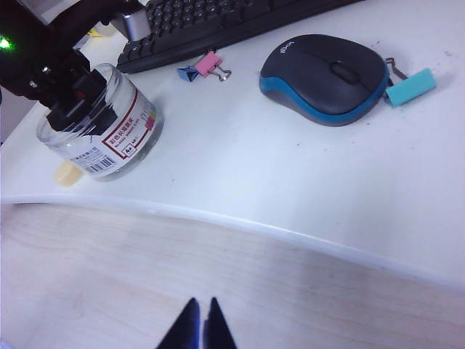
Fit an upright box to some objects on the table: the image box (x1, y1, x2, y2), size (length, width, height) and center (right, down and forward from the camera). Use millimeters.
teal binder clip: [385, 57, 437, 106]; [23, 19, 15]; [106, -48, 195] mm

